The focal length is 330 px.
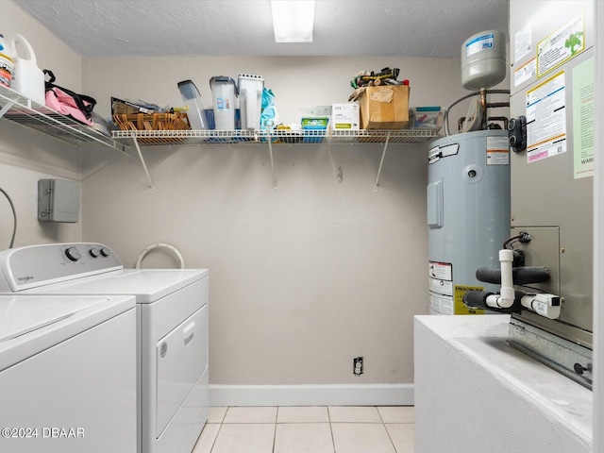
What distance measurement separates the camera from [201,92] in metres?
2.36

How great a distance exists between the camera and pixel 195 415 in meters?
1.84

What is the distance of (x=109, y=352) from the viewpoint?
1.05 m

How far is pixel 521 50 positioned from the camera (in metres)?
0.96

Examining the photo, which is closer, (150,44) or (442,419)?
(442,419)

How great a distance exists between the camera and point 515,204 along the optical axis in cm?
99

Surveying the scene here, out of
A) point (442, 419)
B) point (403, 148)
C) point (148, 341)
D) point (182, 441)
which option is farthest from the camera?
point (403, 148)

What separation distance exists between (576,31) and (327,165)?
65.3 inches

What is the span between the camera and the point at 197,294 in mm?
1914

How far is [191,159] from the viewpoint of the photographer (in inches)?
92.7

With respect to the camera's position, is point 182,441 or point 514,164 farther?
point 182,441

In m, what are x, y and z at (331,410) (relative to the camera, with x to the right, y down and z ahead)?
(0.20, 1.25, 2.24)

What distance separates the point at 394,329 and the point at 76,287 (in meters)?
1.95

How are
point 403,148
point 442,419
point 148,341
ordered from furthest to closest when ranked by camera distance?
point 403,148, point 148,341, point 442,419

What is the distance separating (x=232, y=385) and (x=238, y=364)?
0.14 meters

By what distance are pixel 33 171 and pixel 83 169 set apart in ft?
1.42

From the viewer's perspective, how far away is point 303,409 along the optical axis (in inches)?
88.3

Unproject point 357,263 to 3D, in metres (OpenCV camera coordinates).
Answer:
(0.40, 0.27, 2.37)

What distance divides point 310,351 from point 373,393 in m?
0.52

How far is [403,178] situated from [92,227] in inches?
89.3

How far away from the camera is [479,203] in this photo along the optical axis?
1751mm

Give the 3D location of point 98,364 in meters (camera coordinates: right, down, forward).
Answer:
(-0.61, 0.41, 0.98)

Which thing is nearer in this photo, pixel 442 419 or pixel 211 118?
pixel 442 419
